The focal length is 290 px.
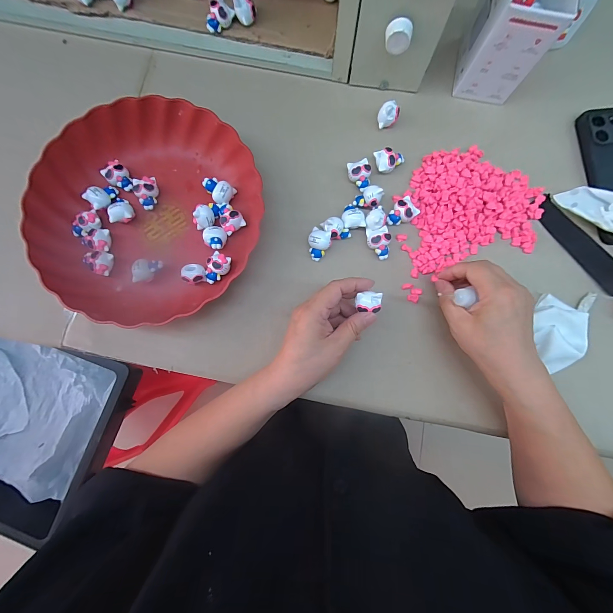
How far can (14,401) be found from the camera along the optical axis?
58.0 cm

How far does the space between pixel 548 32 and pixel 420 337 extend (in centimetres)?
31.6

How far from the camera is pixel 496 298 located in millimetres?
255

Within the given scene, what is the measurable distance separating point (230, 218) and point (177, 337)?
144mm

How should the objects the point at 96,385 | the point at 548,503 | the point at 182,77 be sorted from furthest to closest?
the point at 96,385 > the point at 182,77 > the point at 548,503

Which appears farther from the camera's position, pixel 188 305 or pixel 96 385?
pixel 96 385

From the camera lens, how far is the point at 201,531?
19.2 cm

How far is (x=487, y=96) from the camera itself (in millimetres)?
362

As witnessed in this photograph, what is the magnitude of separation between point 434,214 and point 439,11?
0.184m

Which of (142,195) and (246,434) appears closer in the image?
(246,434)

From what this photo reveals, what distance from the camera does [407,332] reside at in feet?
1.067

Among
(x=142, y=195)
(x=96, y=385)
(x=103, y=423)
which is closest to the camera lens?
(x=142, y=195)

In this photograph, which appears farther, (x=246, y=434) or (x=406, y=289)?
(x=406, y=289)

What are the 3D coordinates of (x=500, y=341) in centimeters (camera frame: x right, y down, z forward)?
(16.8, 3.0, 25.4)

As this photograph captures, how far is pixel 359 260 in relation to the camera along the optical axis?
339 millimetres

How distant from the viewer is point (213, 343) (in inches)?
12.63

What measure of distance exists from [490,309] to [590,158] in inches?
10.50

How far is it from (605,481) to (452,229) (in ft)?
0.884

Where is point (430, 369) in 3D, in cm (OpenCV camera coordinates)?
(13.6, 7.0, 32.0)

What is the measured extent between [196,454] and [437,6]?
0.478 metres

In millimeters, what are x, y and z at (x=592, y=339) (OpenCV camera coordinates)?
(313, 37, 323)

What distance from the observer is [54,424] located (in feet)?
1.846

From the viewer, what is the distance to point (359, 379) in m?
0.321
